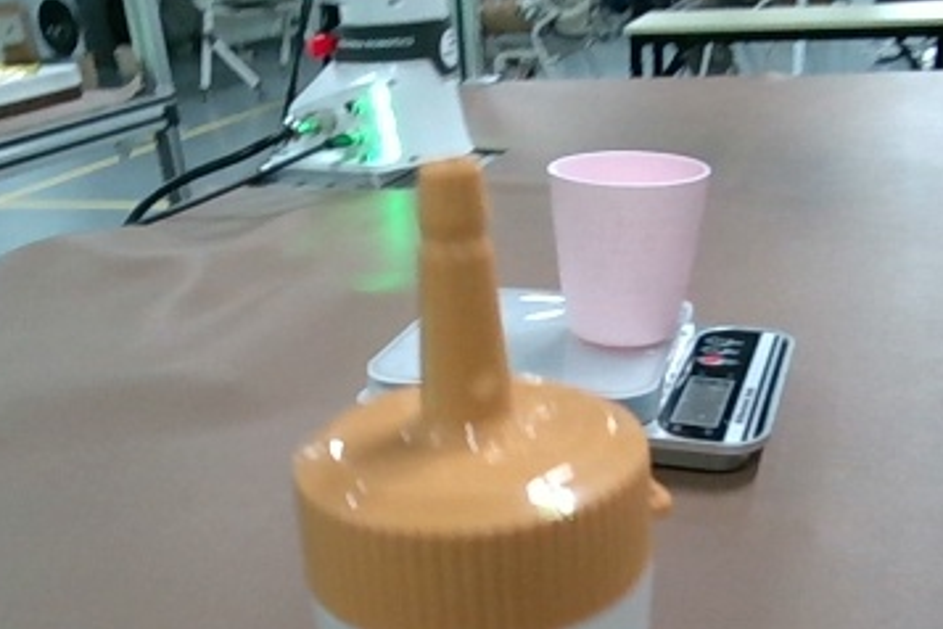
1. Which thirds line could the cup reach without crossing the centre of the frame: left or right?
right
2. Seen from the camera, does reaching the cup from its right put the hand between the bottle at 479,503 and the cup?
no
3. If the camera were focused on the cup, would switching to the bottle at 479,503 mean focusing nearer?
yes
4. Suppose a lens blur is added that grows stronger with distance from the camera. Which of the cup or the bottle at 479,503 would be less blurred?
the bottle
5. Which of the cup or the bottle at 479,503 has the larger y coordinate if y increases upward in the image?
the cup
